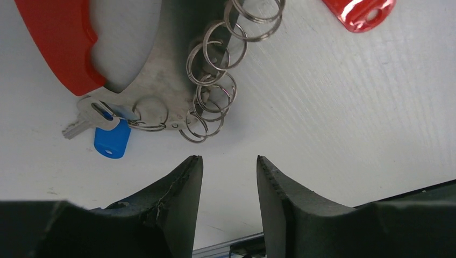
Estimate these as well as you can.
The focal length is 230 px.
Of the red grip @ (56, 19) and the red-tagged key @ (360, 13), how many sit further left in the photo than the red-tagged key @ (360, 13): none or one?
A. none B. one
B. one
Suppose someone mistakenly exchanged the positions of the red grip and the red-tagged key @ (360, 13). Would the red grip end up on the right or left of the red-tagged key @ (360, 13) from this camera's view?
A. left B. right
B. right
